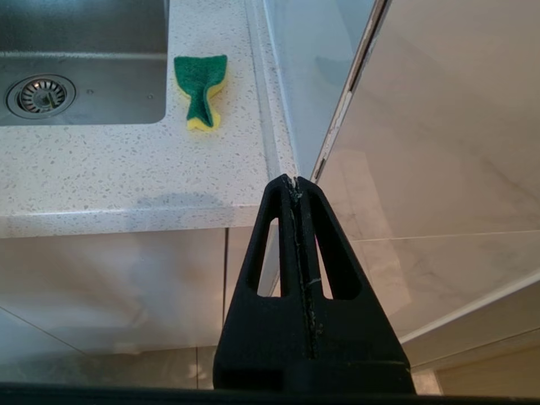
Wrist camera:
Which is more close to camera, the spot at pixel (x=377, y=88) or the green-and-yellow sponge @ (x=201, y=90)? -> Closer: the spot at pixel (x=377, y=88)
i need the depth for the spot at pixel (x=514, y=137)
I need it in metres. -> I'd estimate 0.229 metres.
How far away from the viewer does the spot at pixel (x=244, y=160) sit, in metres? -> Around 0.347 metres.
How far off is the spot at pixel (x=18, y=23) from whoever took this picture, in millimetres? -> I'd say 624 millimetres.
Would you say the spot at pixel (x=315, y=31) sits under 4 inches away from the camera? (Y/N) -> N.
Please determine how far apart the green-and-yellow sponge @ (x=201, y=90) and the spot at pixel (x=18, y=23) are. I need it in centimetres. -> Just about 50.1 centimetres.
